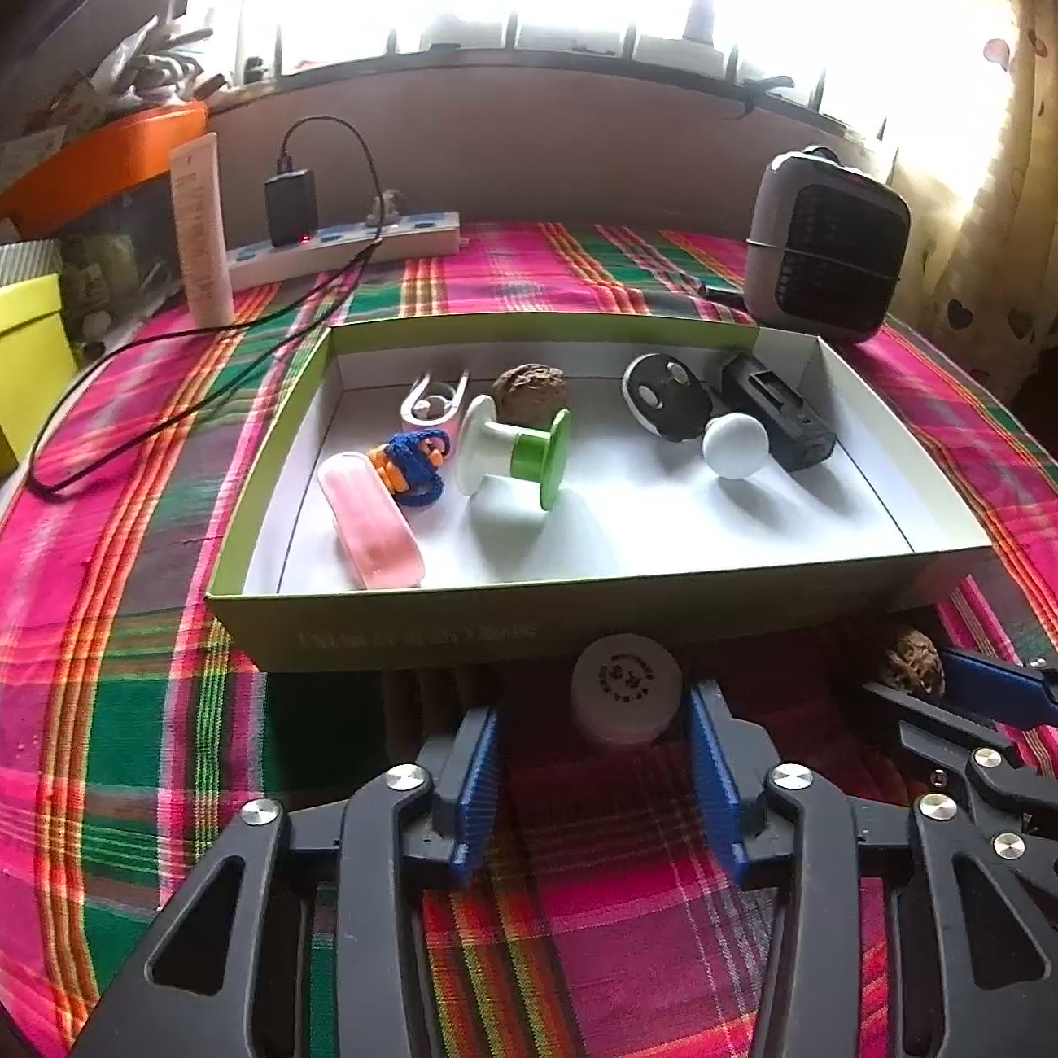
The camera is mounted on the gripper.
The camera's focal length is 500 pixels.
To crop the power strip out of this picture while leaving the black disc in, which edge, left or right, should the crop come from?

left

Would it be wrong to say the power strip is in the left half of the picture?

no

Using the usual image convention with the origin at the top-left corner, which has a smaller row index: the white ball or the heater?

the heater

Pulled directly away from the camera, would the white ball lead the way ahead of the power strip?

no

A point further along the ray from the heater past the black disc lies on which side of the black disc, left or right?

left

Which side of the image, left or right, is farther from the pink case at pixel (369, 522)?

right

